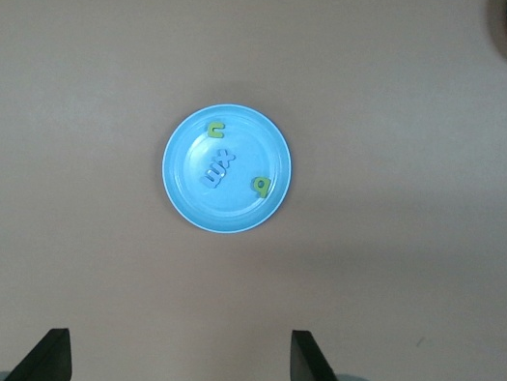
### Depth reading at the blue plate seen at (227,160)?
595 millimetres

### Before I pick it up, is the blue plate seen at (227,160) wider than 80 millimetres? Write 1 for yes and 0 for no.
1

